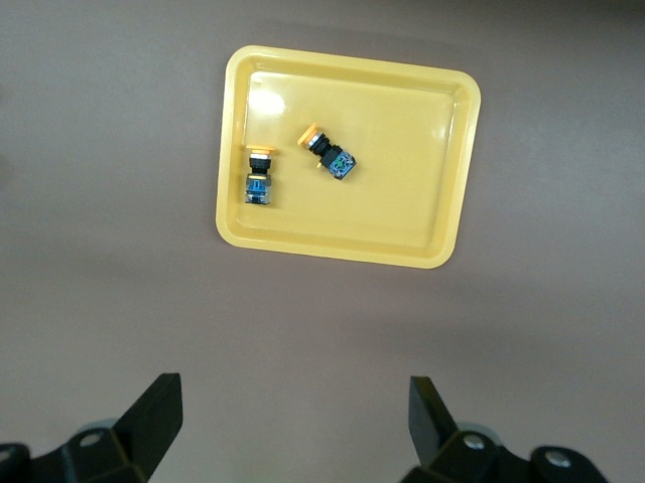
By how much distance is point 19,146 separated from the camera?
0.546 metres

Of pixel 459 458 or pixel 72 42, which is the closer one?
pixel 459 458

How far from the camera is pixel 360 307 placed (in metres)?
0.586

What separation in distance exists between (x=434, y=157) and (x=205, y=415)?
1.743 feet

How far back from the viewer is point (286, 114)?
537 millimetres

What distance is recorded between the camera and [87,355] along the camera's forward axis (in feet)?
1.982

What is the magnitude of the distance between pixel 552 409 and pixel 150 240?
0.675 metres

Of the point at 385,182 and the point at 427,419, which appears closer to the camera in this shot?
the point at 427,419

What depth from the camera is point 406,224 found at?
566mm

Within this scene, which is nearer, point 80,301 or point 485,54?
point 485,54

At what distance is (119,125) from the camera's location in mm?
541

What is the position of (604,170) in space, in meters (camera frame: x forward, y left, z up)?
(0.547, -0.395, 0.103)

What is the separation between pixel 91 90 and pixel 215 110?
0.173 metres

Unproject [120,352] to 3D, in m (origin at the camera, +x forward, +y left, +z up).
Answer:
(0.603, 0.319, -0.171)

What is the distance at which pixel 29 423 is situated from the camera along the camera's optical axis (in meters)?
0.626

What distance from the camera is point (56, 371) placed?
24.00 inches

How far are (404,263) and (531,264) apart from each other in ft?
0.633

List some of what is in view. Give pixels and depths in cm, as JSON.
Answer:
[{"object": "yellow tray", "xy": [403, 220], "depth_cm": 56.5}]
